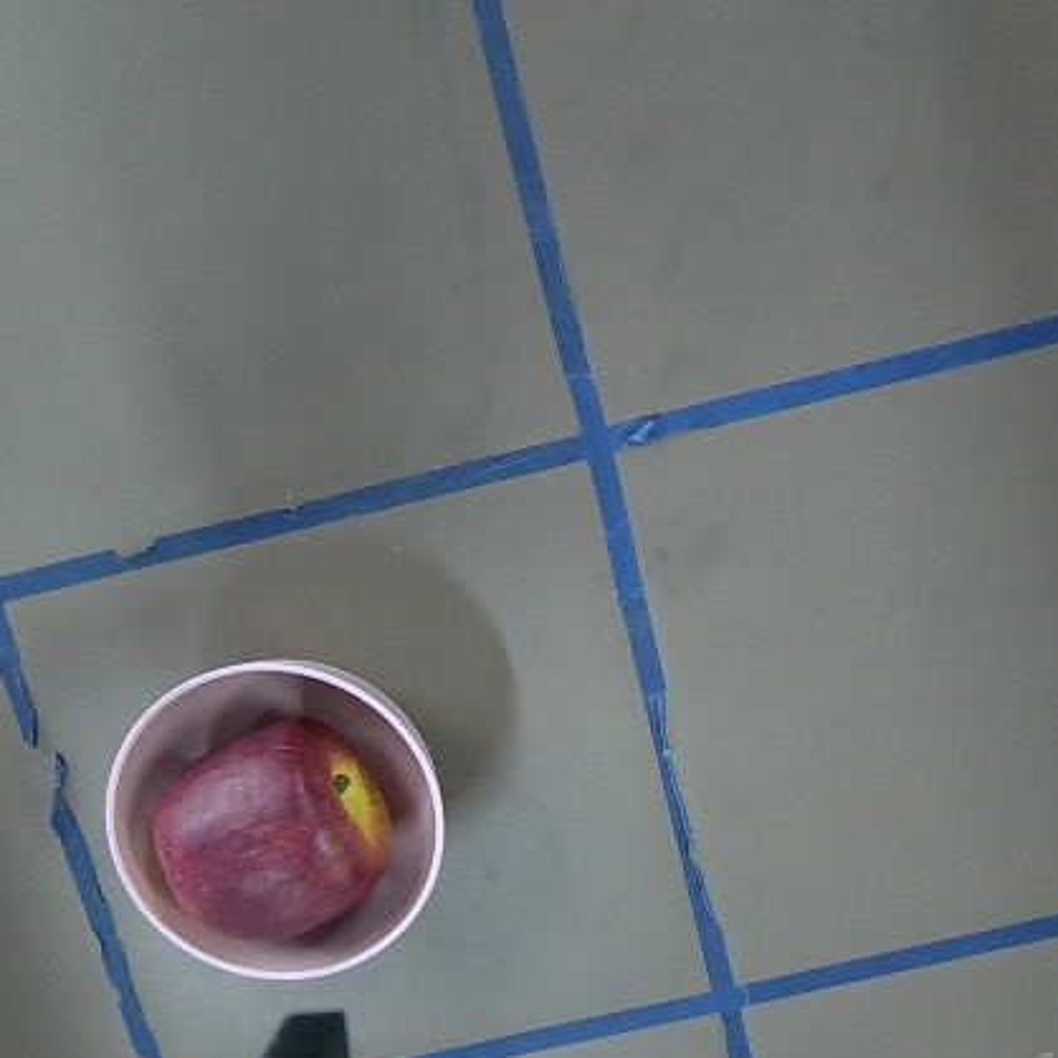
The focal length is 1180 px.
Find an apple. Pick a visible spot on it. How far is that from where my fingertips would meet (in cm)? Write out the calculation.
Where the fingertips would meet: at (700, 1034), depth ~ 16.0 cm
Apple: at (269, 821), depth ~ 41.6 cm
Forward = object depth - fingertip depth = 41.6 - 16.0 = 25.6 cm
Right of the fingertips ~ -13.3 cm
Down from the fingertips ~ 1.7 cm
Total distance = sqrt(forward**2 + right**2 + down**2) = sqrt(25.6**2 + (-13.3)**2 + 1.7**2) = 28.9 cm
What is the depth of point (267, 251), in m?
0.428
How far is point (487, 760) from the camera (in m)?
0.470
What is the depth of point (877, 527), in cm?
45.0
